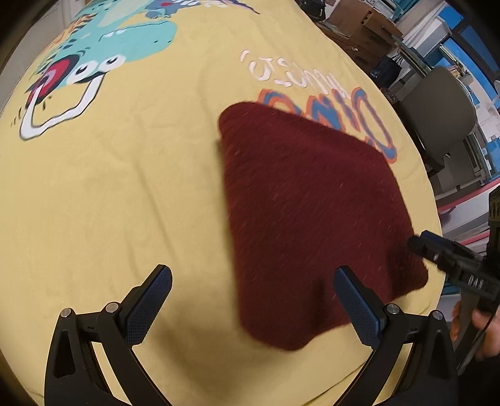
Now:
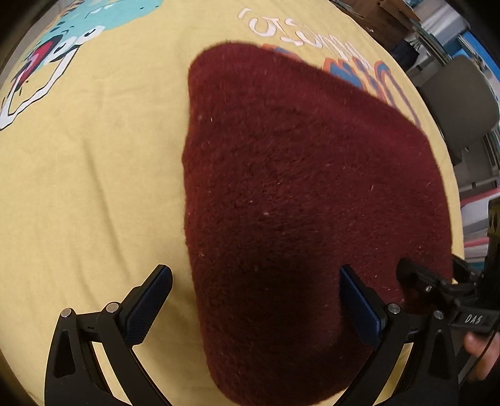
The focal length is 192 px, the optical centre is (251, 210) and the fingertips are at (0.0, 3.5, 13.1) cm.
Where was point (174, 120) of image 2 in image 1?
[206, 151]
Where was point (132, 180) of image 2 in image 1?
[178, 191]
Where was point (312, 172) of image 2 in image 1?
[304, 193]
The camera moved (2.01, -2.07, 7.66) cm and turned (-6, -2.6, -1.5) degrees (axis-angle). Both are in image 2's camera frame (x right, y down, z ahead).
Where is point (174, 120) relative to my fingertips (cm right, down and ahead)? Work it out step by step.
In image 1: (206, 151)
Lens distortion: too large to triangulate
Depth by eye ≈ 13.7 cm
Right of the camera ≈ -6.3 cm
Down from the camera ≈ -7.4 cm
From the fingertips = (right, down, depth) - fingertips = (-6.3, -7.4, 13.7) - (0.0, 3.5, 13.1) = (-6.3, -10.9, 0.6) cm
Between the fingers? no
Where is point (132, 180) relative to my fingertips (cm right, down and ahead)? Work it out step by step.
In image 1: (178, 191)
Lens distortion: too large to triangulate
Depth by eye ≈ 12.3 cm
Right of the camera ≈ -8.9 cm
Down from the camera ≈ -2.3 cm
From the fingertips = (right, down, depth) - fingertips = (-8.9, -2.3, 12.3) - (0.0, 3.5, 13.1) = (-8.9, -5.8, -0.8) cm
Between the fingers? no
